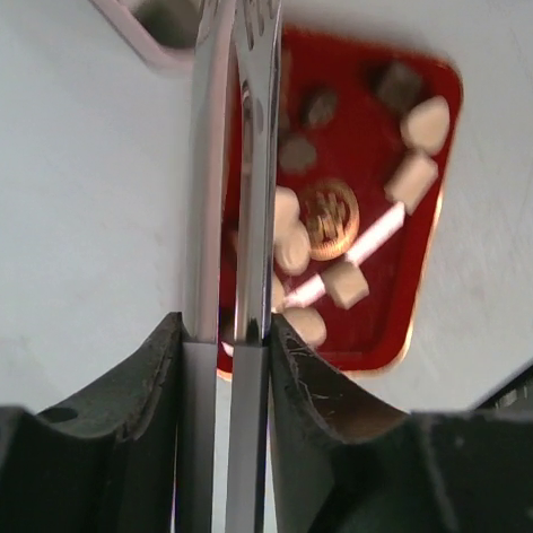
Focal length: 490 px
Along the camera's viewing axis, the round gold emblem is 35.3 centimetres out.
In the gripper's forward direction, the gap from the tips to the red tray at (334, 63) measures 22.9 centimetres.
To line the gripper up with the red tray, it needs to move 7.1 centimetres right.
